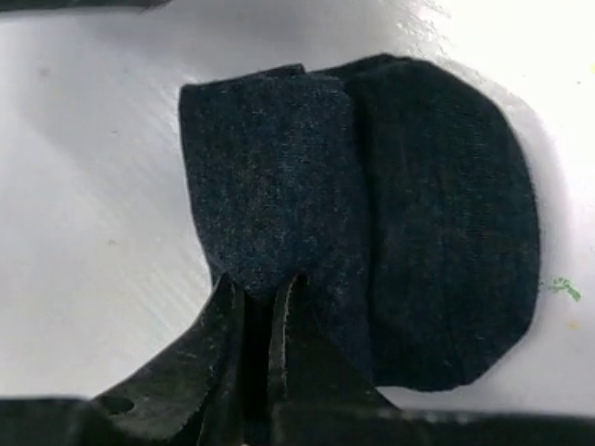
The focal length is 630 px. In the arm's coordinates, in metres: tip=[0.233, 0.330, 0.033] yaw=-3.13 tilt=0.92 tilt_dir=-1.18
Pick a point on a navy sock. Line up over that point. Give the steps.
Navy sock: pixel (403, 230)
Spot straight below the gripper: (308, 275)
Offset right in the image ≈ 0.029 m
Offset up in the image ≈ 0.014 m
Image right, in the arm's axes = (cos(yaw), sin(yaw)) = (cos(-3.13), sin(-3.13)) = (-1.000, -0.012)
Image up, in the arm's axes = (-sin(yaw), cos(yaw)) = (0.012, -1.000)
Move = offset right × image right + offset up × image up = 0.029 × (-1.000, -0.012) + 0.014 × (0.012, -1.000) = (-0.029, -0.014) m
New position = tip + move = (0.233, 0.330) + (-0.029, -0.014) = (0.204, 0.316) m
Distance to move = √((-0.029)² + (-0.014)²) = 0.032 m
Lined up before moving (within 0.02 m)? 0.032 ≥ 0.02, so no
